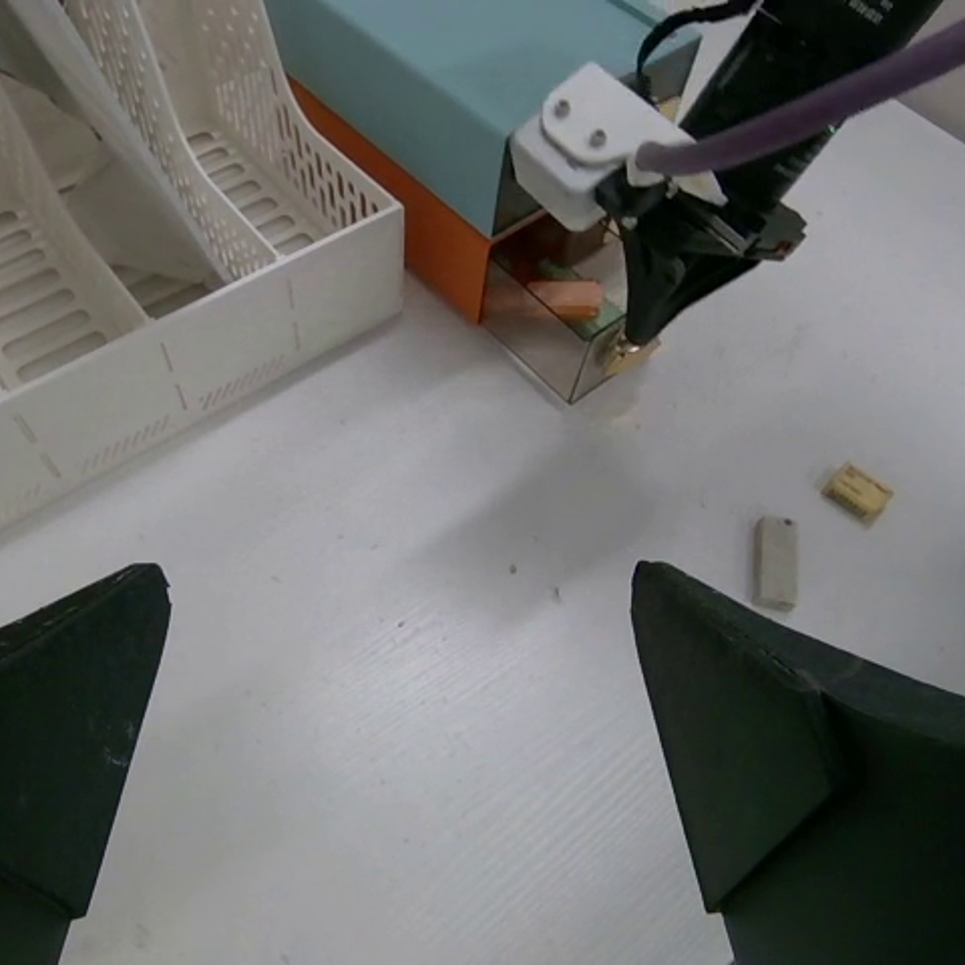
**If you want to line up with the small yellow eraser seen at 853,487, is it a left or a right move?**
To grasp the small yellow eraser seen at 853,487, the jaws have to slide right.

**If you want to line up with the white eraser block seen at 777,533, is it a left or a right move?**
To grasp the white eraser block seen at 777,533, the jaws have to slide right.

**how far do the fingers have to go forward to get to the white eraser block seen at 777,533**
The along-axis distance from the fingertips to the white eraser block seen at 777,533 works out to 18.0 centimeters.

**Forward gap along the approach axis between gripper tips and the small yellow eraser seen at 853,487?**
Counting only the direction the gripper points, the small yellow eraser seen at 853,487 is ahead of the jaw tips by 21.1 centimeters.

